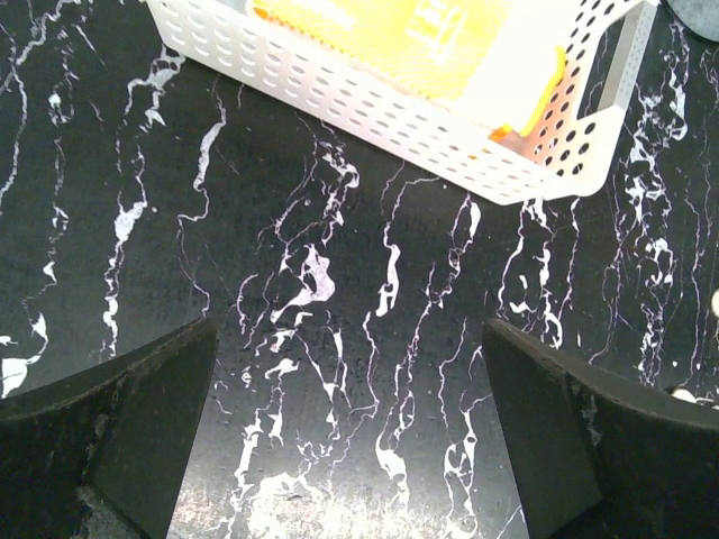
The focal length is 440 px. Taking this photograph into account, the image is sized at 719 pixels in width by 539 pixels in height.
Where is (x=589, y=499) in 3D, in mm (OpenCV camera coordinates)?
(45, 43, 82)

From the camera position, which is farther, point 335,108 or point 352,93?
point 335,108

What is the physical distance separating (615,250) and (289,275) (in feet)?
0.900

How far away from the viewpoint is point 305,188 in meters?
0.305

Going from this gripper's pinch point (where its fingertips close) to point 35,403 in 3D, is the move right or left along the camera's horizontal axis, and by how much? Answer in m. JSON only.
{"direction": "left", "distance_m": 0.054}

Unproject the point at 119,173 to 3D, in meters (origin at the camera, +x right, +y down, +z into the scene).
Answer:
(-0.146, -0.063, 0.276)

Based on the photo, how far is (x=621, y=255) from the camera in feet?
1.214

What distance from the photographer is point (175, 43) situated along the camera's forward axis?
27.2cm

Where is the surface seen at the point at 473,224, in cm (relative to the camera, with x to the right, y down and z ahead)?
(9.4, -3.8, 33.6)

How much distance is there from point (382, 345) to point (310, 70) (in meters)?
0.184

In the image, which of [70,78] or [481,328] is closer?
[70,78]

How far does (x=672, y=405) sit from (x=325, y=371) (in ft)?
0.795

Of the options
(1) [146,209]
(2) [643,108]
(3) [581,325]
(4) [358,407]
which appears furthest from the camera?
(2) [643,108]

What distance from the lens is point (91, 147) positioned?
0.895ft

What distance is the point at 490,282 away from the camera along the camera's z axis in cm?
33.7

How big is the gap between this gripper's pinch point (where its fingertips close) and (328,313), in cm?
15.7

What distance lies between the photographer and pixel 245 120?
29.7cm

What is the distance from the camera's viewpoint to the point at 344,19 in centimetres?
28.0

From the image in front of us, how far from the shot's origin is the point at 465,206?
33.5 centimetres

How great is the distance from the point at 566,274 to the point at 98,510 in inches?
13.99

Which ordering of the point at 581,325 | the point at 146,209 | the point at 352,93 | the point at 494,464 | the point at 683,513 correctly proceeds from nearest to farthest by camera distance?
the point at 683,513, the point at 352,93, the point at 146,209, the point at 494,464, the point at 581,325

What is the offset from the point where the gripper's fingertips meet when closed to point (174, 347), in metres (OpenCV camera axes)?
(-0.046, 0.001, -0.034)

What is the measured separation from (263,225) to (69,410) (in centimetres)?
23.1

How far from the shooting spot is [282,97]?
0.959 feet

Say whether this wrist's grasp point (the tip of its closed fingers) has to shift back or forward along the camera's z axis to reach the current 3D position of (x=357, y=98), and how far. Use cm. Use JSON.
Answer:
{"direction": "forward", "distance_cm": 10.6}

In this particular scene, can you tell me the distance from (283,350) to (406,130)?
16.3 cm

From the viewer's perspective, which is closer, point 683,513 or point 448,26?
point 683,513
